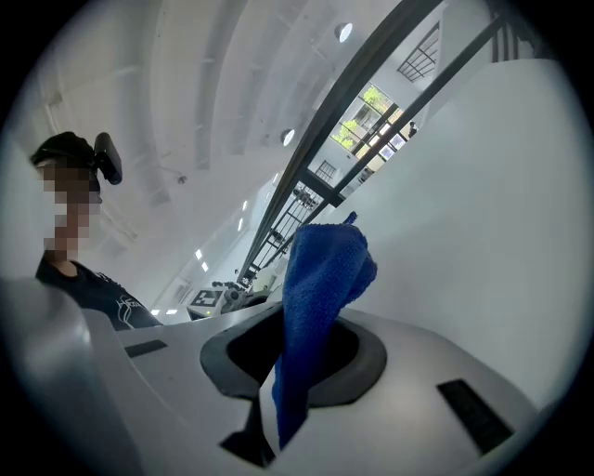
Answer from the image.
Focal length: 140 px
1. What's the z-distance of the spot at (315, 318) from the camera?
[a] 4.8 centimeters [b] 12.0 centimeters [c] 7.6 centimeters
c
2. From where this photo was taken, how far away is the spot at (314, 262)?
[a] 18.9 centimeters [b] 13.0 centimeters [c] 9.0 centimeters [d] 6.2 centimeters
c
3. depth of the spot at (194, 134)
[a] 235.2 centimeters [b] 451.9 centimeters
a
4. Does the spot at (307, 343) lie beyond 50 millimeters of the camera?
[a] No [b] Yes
b
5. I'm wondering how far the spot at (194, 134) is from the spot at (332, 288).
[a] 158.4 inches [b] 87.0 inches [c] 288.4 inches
a
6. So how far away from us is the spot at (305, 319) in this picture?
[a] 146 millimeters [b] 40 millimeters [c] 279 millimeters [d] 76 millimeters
d
